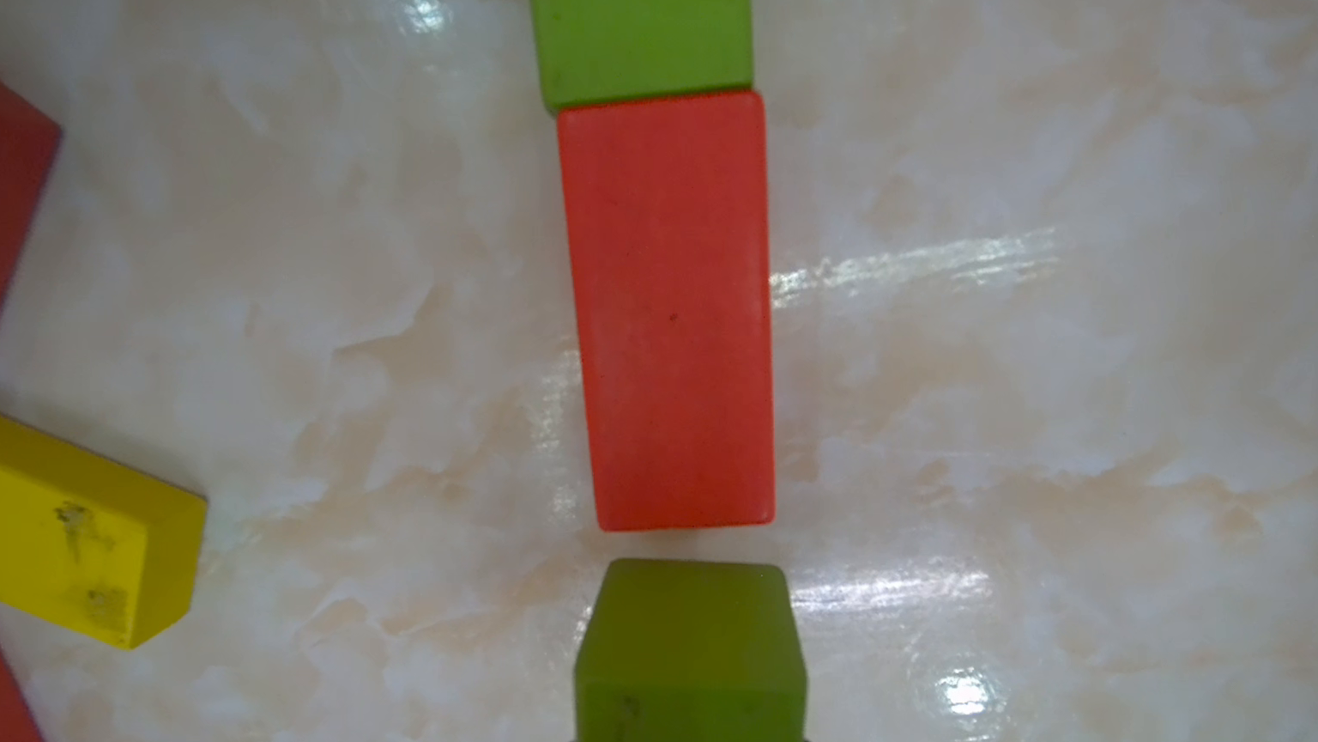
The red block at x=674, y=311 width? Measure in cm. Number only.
2.9
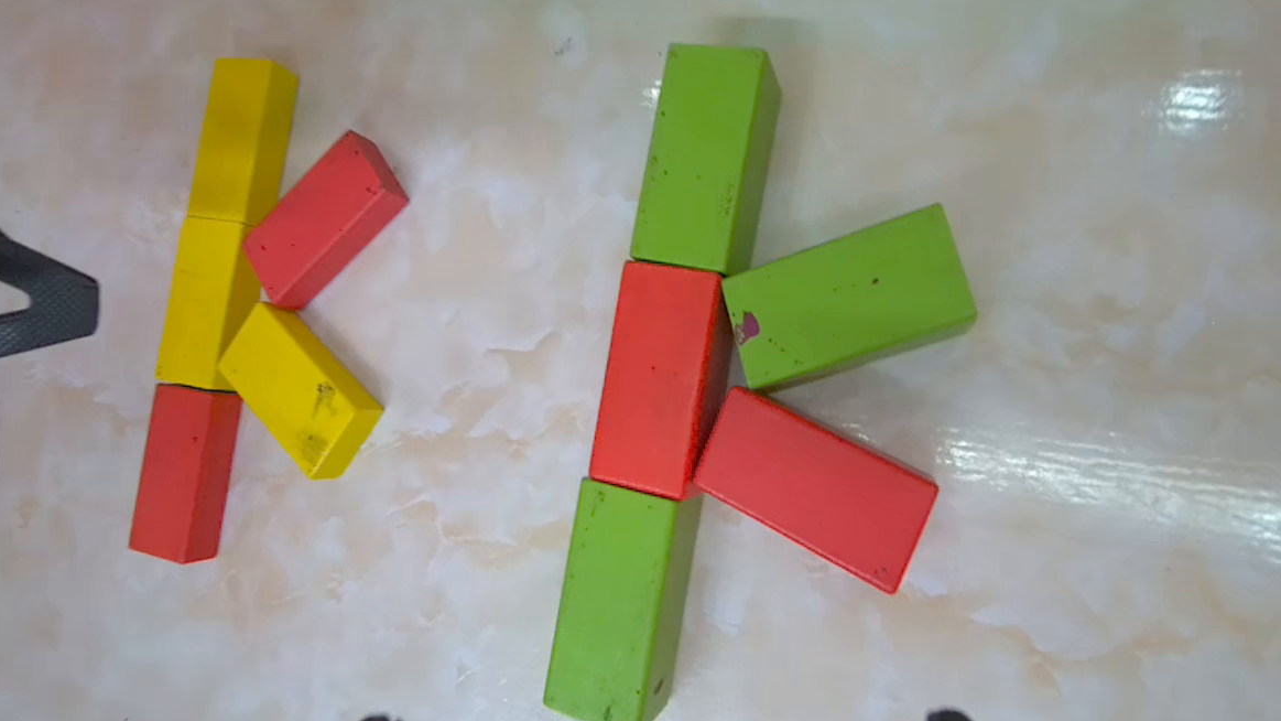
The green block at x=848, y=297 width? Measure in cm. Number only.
3.0
